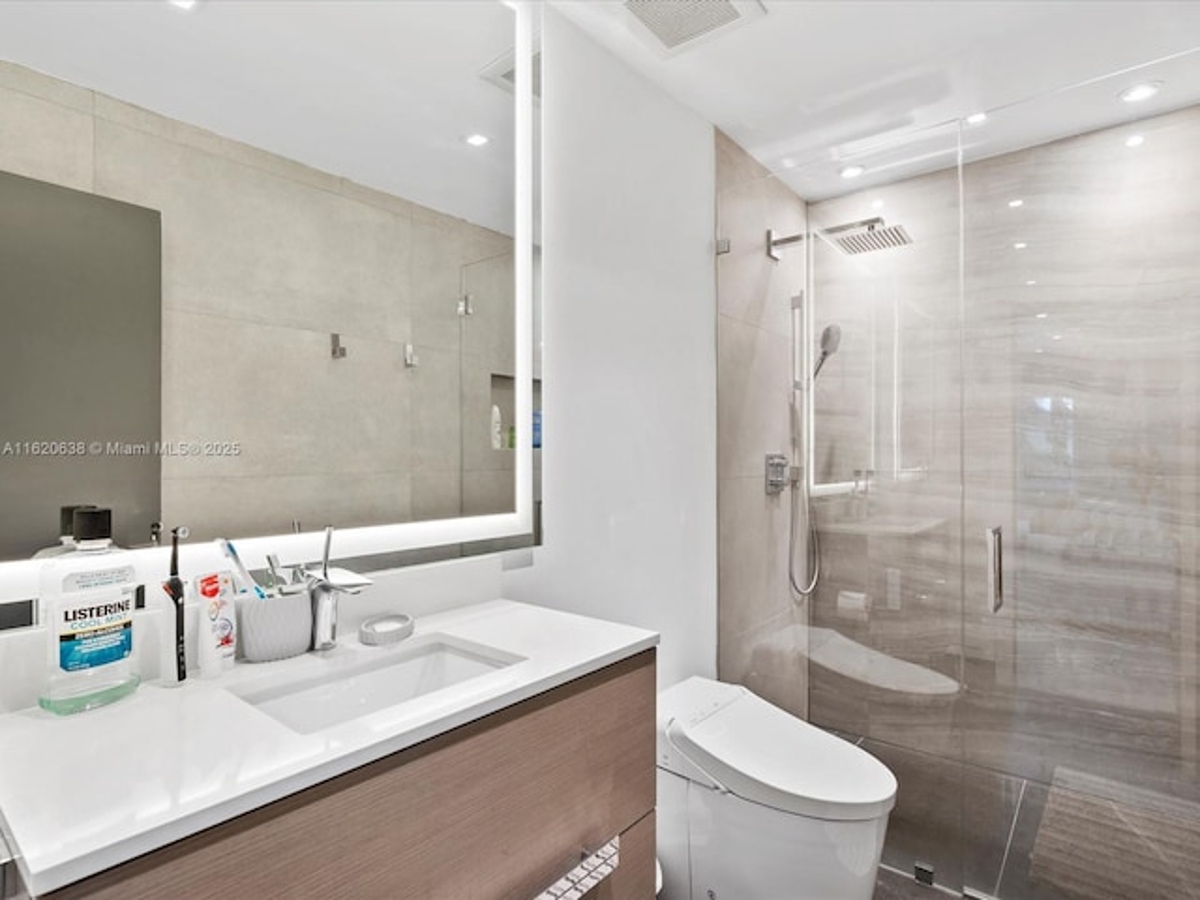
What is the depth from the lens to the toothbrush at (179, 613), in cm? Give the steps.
Edges: (172, 528), (182, 682)
Actual size across the view: about 20.2 cm
Size in the image = sqrt((182 - 172)^2 + (682 - 528)^2) = 154 px
Focal length: about 670 px
Depth = focal length * actual size / size in the image = 670 * 20.2 / 154 = 87.9 cm
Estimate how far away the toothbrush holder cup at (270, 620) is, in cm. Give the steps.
Edges: (236, 625), (313, 625)
Actual size across the view: about 11.3 cm
Size in the image = 313 - 236 = 77 px
Depth = focal length * actual size / size in the image = 670 * 11.3 / 77 = 98.3 cm
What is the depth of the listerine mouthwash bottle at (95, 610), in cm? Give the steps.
Edges: (89, 507), (89, 710)
Actual size across the view: about 24.1 cm
Size in the image = 710 - 507 = 203 px
Depth = focal length * actual size / size in the image = 670 * 24.1 / 203 = 79.5 cm
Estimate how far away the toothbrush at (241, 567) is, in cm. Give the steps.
Edges: (220, 539), (261, 599)
Actual size across the view: about 10.7 cm
Size in the image = sqrt((261 - 220)^2 + (599 - 539)^2) = 73 px
Depth = focal length * actual size / size in the image = 670 * 10.7 / 73 = 98.2 cm
